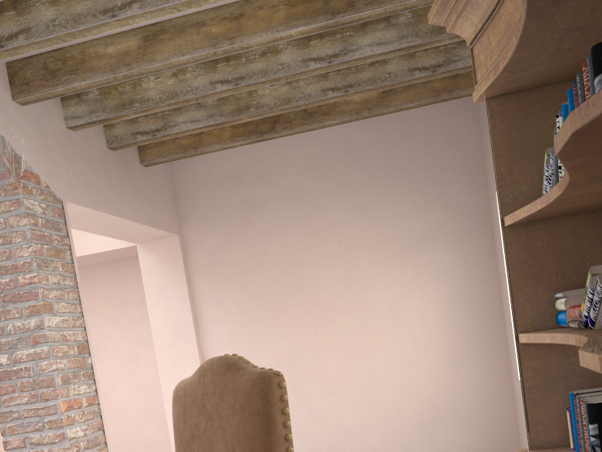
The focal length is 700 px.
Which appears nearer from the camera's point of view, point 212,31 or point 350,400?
point 212,31

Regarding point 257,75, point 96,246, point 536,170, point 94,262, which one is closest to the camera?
point 536,170

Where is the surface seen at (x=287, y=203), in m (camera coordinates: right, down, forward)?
(-0.11, -0.17, 5.93)

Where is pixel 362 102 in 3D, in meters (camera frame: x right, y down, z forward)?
(0.43, -0.83, 5.24)

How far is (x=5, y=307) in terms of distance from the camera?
12.3 feet

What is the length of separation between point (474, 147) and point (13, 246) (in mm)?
3506

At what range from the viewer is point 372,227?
5.77 m

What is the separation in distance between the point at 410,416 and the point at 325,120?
2366mm

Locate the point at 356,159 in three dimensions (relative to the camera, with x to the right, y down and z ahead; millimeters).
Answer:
(440, -507, 5860)

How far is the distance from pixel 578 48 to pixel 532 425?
2.75ft

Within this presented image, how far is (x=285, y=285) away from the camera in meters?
5.85

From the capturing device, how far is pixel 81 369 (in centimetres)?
395

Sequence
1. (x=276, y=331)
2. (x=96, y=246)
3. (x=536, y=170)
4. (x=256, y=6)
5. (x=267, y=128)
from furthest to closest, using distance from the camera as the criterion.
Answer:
(x=96, y=246), (x=276, y=331), (x=267, y=128), (x=256, y=6), (x=536, y=170)

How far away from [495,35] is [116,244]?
4992mm

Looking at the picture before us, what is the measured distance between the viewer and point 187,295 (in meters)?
5.93

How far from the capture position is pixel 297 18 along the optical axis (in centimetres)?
370

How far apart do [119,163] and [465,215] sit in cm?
262

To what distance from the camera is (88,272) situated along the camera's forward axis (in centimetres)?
695

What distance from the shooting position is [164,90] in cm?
438

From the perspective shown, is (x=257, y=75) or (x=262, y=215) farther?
(x=262, y=215)

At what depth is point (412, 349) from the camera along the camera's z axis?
5585 millimetres

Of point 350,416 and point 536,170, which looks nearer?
point 536,170

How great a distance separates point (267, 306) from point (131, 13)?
3.04 meters
